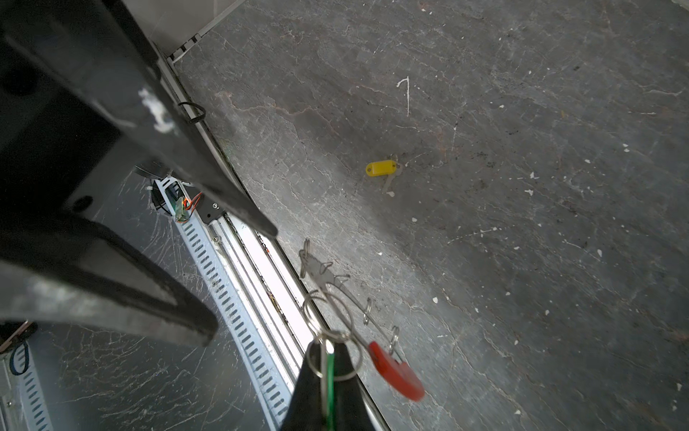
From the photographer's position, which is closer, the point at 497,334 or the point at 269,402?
the point at 497,334

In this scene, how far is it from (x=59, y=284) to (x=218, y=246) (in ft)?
1.217

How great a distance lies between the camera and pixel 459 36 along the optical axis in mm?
414

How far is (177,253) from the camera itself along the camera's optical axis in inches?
16.58

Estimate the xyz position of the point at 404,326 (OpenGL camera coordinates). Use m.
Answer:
(0.109, -0.151, -0.350)

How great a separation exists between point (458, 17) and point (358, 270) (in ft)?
1.456

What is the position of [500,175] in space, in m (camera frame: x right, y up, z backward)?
(0.260, 0.056, -0.365)

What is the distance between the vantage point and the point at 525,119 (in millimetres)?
373

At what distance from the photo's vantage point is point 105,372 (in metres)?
0.402

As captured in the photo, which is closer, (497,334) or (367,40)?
(497,334)

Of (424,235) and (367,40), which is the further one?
(367,40)

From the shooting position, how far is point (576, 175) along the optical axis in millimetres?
350

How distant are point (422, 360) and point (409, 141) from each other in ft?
1.017

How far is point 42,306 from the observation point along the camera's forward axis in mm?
62

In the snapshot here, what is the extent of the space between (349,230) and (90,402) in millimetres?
501

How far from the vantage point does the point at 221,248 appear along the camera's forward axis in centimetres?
41.4

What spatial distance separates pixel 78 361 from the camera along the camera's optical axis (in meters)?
0.413

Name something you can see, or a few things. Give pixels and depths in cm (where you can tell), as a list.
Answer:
- keyring (346, 317)
- yellow-tagged key (380, 168): 39.0 cm
- red sleeve (396, 372)
